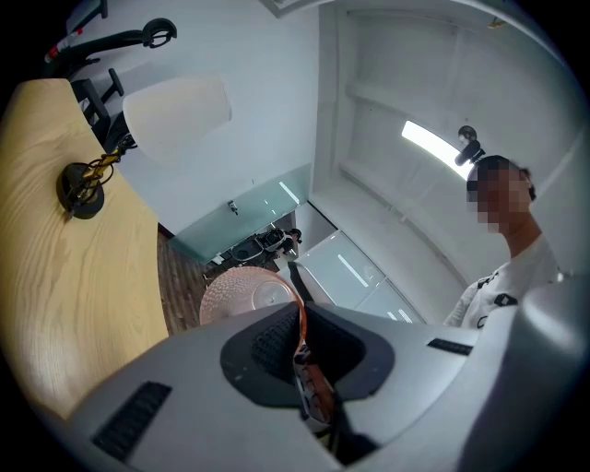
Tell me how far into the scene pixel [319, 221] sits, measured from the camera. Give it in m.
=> The depth is 2.67 m.
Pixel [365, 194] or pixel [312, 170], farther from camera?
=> The farther one is pixel [365, 194].
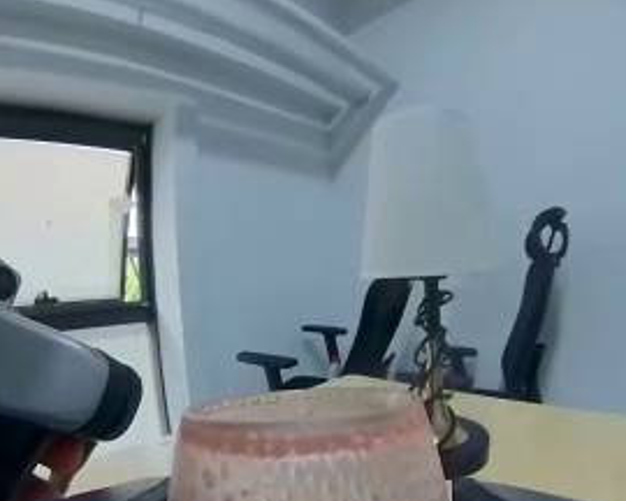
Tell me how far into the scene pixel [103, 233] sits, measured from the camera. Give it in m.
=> The depth is 1.58 m.
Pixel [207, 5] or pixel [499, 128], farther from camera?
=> The farther one is pixel [499, 128].
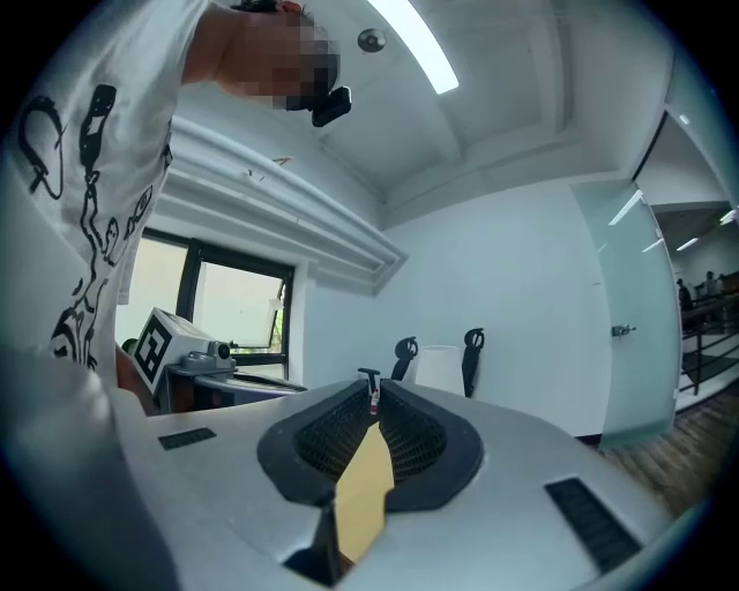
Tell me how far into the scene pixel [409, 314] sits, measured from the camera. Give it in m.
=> The depth is 1.84 m.
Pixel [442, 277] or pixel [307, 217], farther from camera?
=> The farther one is pixel [442, 277].
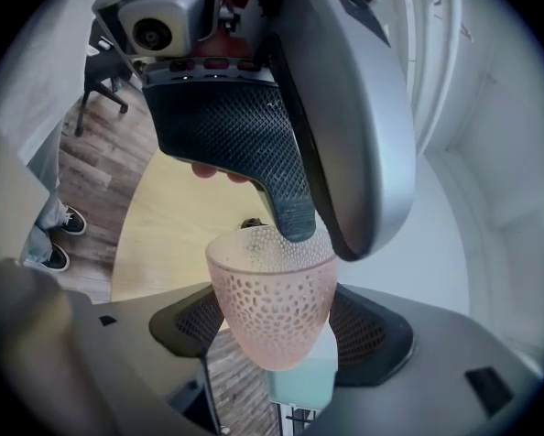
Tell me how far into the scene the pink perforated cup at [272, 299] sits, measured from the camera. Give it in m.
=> The depth is 0.05 m.
